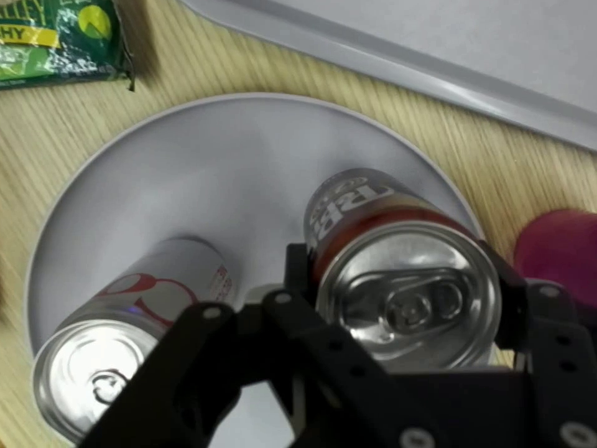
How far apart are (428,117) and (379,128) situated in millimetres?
33

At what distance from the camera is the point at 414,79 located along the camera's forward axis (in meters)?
0.22

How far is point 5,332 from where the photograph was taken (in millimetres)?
273

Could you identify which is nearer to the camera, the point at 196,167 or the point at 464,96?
the point at 464,96

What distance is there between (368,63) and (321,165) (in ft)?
0.19

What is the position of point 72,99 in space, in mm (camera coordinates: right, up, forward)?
(-119, 66, 242)

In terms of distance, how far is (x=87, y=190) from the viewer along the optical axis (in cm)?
24.6

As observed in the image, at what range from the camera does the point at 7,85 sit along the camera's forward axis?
0.22 meters

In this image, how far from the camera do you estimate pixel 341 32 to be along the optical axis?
0.742ft

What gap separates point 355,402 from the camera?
79 millimetres

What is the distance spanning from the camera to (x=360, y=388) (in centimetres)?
8.4

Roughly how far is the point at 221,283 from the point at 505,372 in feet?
0.54

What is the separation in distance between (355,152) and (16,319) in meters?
0.22

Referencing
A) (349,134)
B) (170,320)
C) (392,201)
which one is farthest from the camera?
(349,134)

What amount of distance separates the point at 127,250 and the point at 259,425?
135mm

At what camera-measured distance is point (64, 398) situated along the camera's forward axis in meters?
0.16

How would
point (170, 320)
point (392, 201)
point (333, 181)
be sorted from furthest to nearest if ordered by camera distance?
point (333, 181) → point (170, 320) → point (392, 201)

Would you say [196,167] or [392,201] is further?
[196,167]

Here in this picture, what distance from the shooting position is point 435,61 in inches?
9.13

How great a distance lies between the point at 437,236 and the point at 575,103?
16.7 centimetres

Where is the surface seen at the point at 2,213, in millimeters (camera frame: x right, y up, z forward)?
(-166, 6, 257)

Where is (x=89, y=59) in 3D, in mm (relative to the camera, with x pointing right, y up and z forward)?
(-98, 77, 215)

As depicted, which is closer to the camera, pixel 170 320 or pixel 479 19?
pixel 170 320
